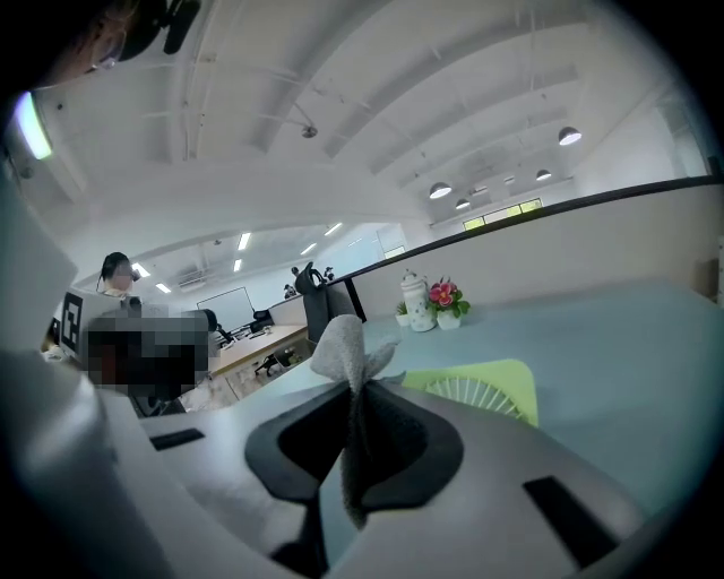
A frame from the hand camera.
Let me know the depth of the cloth at (x=348, y=361).
=> 0.10 metres from the camera.
From where this photo was taken, how far away is the spot at pixel (x=487, y=356)?
=> The camera is 0.29 metres from the spot at pixel (x=487, y=356).
What's the distance to the spot at pixel (x=371, y=145) from the camera position?
=> The spot at pixel (x=371, y=145) sits about 2.92 metres away.
Depth of the spot at pixel (x=272, y=174) from the viewer?
=> The spot at pixel (x=272, y=174) sits about 2.39 metres away.
